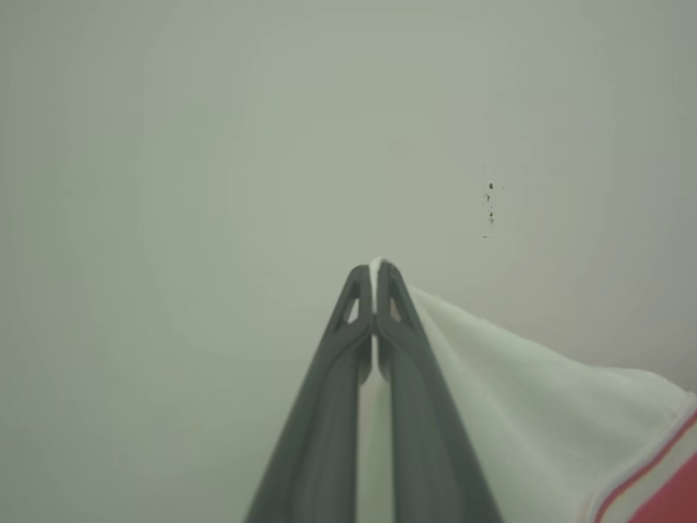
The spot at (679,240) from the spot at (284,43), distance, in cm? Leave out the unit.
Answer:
47.1
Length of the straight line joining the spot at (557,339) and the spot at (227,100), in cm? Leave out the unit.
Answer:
44.2
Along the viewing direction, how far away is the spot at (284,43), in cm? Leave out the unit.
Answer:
41.9
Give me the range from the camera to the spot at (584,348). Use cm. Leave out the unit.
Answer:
31.9
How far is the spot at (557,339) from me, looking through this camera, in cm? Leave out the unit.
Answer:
32.2
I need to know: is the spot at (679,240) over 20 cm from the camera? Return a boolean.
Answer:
true
